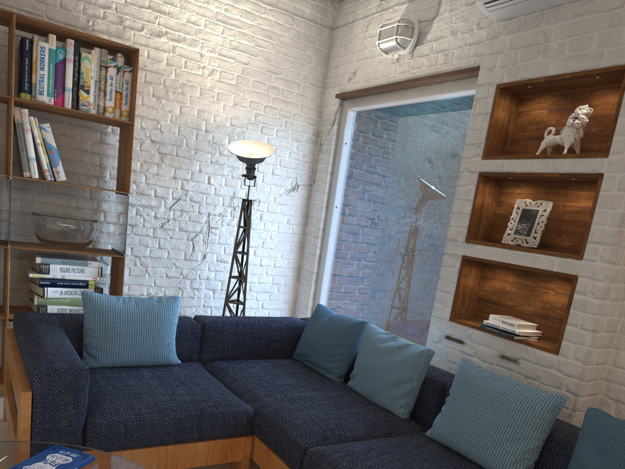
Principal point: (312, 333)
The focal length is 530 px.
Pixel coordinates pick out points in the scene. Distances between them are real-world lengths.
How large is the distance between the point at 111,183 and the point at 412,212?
2.09m

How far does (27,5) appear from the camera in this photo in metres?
3.20

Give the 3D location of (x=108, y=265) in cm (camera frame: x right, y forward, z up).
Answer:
(-146, 382, 49)

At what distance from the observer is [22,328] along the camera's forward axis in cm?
258

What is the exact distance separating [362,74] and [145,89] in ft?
5.13

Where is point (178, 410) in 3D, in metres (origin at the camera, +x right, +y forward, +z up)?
(-0.62, 2.47, -0.35)

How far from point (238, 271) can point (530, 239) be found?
2153mm

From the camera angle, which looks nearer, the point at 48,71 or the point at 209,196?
the point at 48,71

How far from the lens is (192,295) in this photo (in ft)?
13.8

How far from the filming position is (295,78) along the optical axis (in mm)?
4207

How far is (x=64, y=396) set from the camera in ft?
6.96

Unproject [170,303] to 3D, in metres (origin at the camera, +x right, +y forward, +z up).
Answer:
(-0.80, 2.99, 0.17)

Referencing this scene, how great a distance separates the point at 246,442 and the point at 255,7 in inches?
126

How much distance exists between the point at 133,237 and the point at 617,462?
10.9ft

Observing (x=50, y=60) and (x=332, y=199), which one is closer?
(x=50, y=60)

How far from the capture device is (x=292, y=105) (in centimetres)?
425

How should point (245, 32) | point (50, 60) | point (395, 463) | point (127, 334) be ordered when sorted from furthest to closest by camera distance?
point (245, 32) → point (50, 60) → point (127, 334) → point (395, 463)

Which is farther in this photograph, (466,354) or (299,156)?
(299,156)

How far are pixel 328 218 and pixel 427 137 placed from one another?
1.11 metres

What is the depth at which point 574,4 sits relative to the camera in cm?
239

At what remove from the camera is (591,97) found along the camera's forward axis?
2.50m

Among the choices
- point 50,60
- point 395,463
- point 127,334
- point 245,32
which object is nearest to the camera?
point 395,463

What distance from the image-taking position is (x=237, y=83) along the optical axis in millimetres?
3974
